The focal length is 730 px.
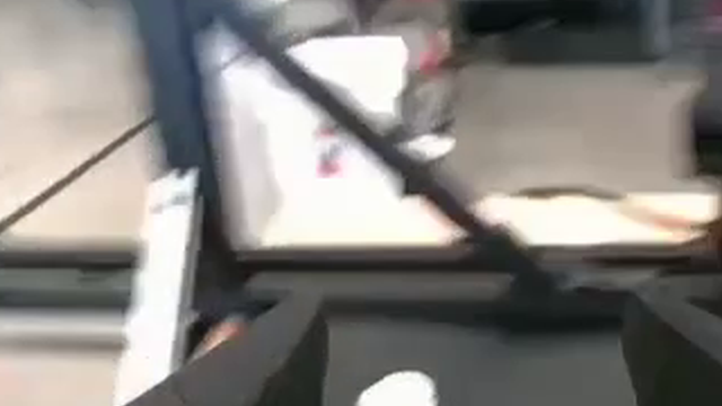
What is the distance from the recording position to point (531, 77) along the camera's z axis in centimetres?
374.6

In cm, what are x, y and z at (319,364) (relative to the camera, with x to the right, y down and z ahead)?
(-0.5, 2.1, 9.8)

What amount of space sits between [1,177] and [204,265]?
290.8cm

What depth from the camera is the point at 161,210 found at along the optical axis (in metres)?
0.463

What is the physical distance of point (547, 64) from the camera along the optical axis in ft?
12.972

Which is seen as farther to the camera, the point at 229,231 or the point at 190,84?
the point at 229,231

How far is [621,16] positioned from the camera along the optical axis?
3.751m

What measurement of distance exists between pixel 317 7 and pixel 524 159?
964 millimetres

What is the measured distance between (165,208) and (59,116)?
3567mm

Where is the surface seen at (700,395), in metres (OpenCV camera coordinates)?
(0.039, 0.022, 0.081)

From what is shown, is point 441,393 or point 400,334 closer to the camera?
point 441,393

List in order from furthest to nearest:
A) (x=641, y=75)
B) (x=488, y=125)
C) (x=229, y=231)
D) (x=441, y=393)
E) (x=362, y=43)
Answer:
(x=641, y=75) > (x=488, y=125) > (x=362, y=43) > (x=229, y=231) > (x=441, y=393)

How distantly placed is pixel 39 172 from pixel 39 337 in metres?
2.807

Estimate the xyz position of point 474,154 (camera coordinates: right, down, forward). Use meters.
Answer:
(0.456, -0.193, 2.869)

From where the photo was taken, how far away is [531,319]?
0.465 meters

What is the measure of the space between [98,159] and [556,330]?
9.624ft

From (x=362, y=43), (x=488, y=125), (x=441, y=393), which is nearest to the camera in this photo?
(x=441, y=393)

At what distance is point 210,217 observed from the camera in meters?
0.482

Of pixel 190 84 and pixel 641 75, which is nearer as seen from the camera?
pixel 190 84

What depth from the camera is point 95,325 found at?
0.512m

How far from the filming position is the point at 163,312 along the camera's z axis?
0.439 m

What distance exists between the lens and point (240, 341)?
8.5cm

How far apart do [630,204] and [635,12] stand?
349.5 centimetres
